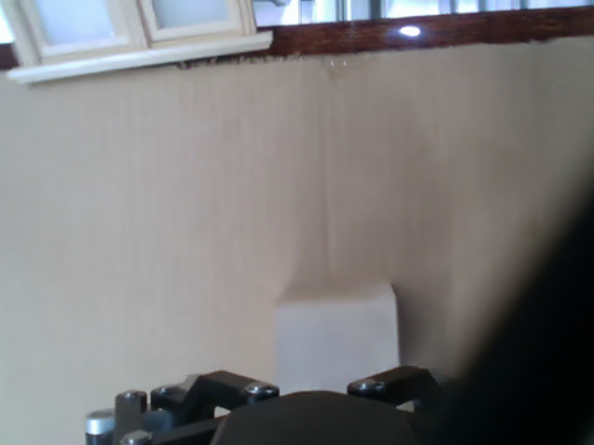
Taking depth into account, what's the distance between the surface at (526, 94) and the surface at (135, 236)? Approximately 23.4 cm
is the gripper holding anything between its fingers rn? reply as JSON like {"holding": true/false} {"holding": false}
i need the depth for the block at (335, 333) Approximately 25.3 cm
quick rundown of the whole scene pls A plain beige surface fills most of the view, with a pale grey-white block on it near the black gripper at the bottom. At the top there's a dark reddish-brown edge and a cream frame with two window-like panes at the left. A blurry black shape covers the lower right.
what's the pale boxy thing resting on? It's resting on the beige surface.
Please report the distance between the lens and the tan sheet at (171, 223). Approximately 32.4 cm
